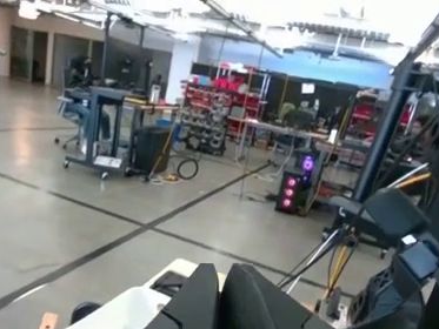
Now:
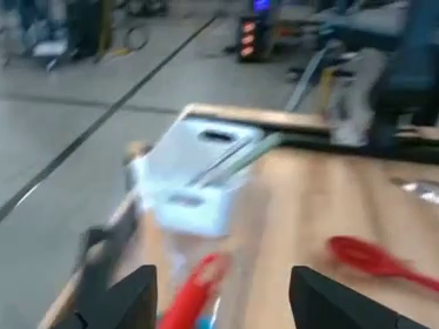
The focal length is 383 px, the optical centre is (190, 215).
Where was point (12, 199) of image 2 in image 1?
[15, 292]
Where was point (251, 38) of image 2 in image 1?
[291, 192]
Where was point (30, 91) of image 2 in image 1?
[77, 193]
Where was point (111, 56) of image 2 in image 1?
[160, 180]
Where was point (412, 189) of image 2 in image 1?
out of view
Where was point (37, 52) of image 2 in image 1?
[96, 162]
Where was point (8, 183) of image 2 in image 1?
[19, 275]
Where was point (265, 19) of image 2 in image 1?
[308, 178]
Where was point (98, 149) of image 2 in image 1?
[116, 263]
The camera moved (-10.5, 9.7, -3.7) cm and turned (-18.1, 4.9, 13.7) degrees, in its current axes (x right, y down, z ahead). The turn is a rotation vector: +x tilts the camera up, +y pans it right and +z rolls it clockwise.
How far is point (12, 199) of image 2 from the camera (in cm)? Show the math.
Match in image 1: (15, 292)
Lens distortion: small
Corrected for the turn = (15, 292) rotated by (18.1, -4.9, -13.7) degrees = (-11, 215)
Disparity in x = -11 - 12 = -23 px
Pixels from centre = -11 - 190 = -201 px
Depth = (focal length * move right - pixels from centre * move ahead) / disparity = (383 * (-10.5) - (-201) * (-3.7)) / (-23) = (-4021.5 - 743.7) / (-23) = -4765.2 / (-23) = 207.2 cm
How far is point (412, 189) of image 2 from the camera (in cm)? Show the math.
Match in image 1: out of view, so can't triangulate
Depth by eye ≈ 61.2 cm
